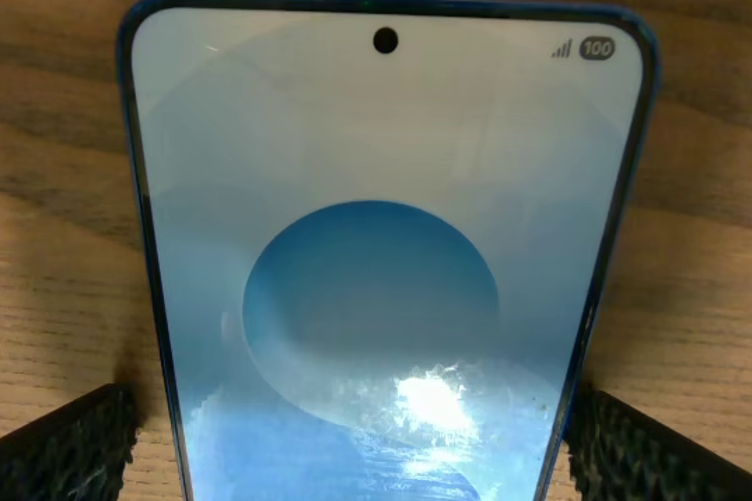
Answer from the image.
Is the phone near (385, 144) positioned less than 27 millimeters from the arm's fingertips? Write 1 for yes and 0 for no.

0

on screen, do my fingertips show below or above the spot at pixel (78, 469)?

above

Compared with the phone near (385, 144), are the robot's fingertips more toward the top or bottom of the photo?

bottom

